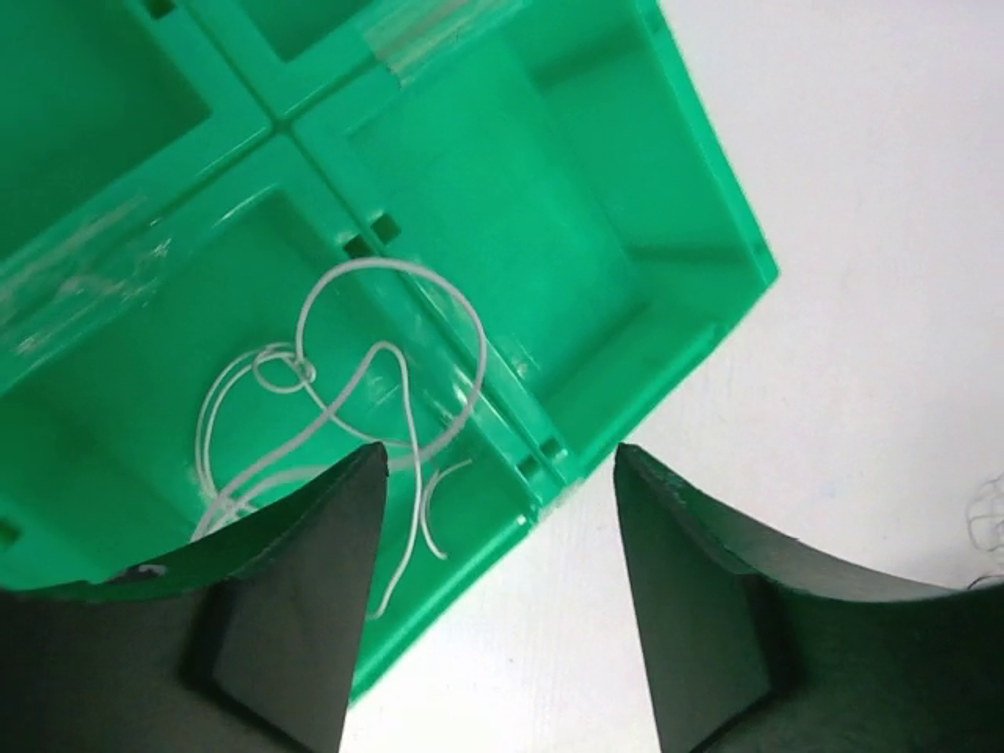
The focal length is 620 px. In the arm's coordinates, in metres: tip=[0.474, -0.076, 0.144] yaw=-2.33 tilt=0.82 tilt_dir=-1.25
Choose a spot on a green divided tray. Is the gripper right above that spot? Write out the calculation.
Green divided tray: at (524, 149)
Spot straight below the gripper: (372, 381)
Gap right in the image ≈ 0.070 m
Gap up in the image ≈ 0.096 m
Image right, in the arm's axes = (cos(yaw), sin(yaw)) = (cos(-2.33), sin(-2.33)) = (-0.688, -0.725)
Image up, in the arm's axes = (-sin(yaw), cos(yaw)) = (0.725, -0.688)
Move = gap right * image right + gap up * image up = 0.070 * (-0.688, -0.725) + 0.096 * (0.725, -0.688) = (0.021, -0.117) m
Goal = tip + move = (0.474, -0.076) + (0.021, -0.117) = (0.495, -0.193) m
Length of the move = sqrt(0.021^2 + (-0.117)^2) = 0.119 m
Lined up (within 0.02 m)? 0.119 >= 0.02, so no
